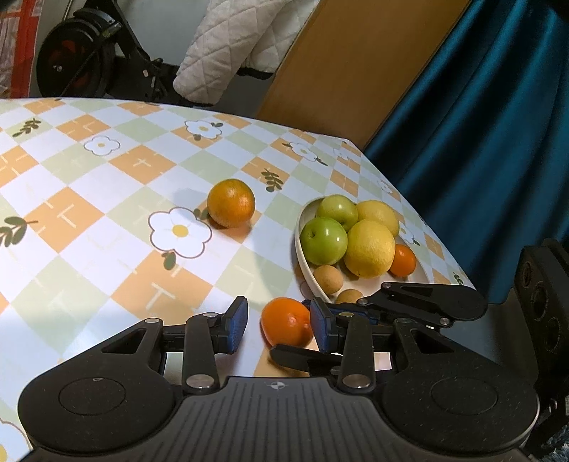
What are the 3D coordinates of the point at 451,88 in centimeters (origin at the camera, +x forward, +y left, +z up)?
(50.8, -45.7, 40.4)

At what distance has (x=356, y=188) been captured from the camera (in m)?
0.453

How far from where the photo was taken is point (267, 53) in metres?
0.656

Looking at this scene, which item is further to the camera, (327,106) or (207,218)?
(327,106)

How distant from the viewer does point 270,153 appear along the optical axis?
15.44 inches

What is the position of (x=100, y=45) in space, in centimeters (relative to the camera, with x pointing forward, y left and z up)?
(62.4, 67.9, 74.1)

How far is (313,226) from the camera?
9.55 inches

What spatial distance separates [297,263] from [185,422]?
219 millimetres

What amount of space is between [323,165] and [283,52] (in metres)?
0.493

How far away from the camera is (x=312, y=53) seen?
521 mm

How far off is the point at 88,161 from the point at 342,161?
0.447 m

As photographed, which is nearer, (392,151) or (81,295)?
(81,295)

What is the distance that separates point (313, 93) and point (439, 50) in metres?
0.384

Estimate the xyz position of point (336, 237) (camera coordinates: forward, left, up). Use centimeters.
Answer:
(24.0, -5.2, 0.3)

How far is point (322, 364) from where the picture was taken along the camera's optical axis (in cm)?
14.6

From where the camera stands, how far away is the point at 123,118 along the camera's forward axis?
0.936ft

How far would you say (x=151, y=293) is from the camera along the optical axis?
171mm

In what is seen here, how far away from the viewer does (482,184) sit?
1.678 ft

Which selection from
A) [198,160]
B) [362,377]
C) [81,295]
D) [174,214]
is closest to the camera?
[362,377]

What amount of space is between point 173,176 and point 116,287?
141 mm

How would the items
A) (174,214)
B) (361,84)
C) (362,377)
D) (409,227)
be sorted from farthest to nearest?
1. (361,84)
2. (409,227)
3. (174,214)
4. (362,377)

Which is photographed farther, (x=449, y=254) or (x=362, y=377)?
(x=449, y=254)

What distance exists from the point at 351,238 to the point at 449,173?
0.514 m
